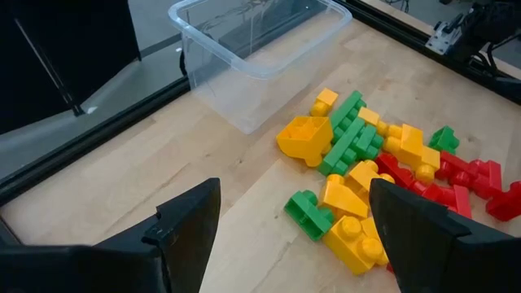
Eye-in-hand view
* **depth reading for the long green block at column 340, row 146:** 418 millimetres
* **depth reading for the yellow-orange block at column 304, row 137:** 396 millimetres
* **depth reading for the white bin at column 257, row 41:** 562 millimetres
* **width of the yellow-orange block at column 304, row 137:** 78 millimetres
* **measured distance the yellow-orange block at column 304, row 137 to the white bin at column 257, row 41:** 280 millimetres
